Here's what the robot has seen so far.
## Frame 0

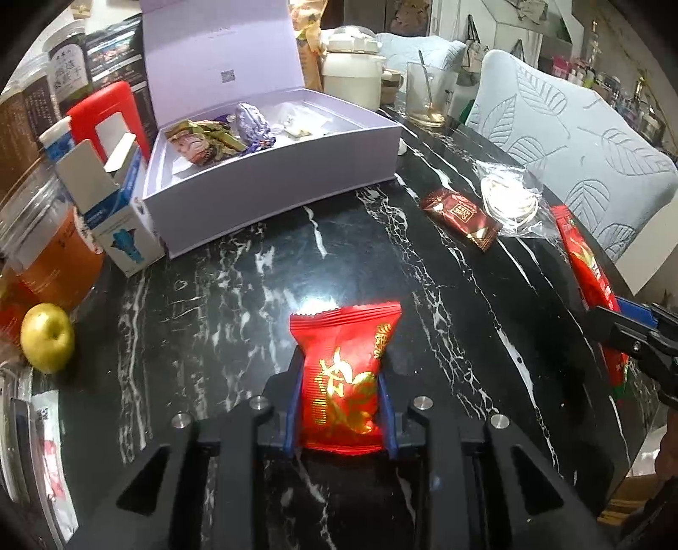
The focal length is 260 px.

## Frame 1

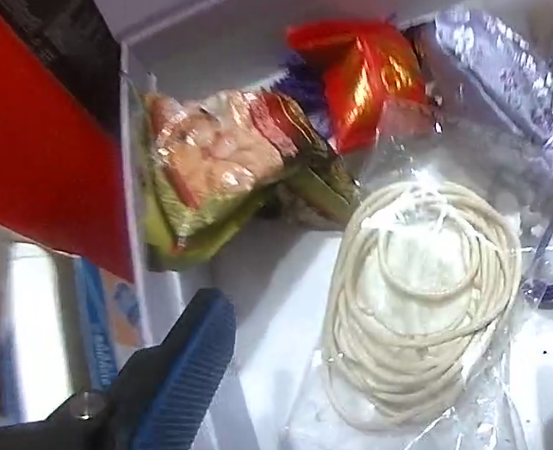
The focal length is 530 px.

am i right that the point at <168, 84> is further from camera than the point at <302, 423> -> yes
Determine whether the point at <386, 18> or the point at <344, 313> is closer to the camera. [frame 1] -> the point at <344, 313>
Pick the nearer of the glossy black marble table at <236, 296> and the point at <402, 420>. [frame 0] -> the point at <402, 420>
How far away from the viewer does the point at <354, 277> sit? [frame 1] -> 15.1 cm
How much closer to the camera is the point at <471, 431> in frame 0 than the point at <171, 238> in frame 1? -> 9.1 cm
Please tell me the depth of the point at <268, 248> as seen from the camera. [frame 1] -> 19.6 cm
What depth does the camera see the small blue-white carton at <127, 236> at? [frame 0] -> 14.3 cm
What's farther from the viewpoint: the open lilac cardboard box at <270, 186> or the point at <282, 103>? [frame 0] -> the point at <282, 103>
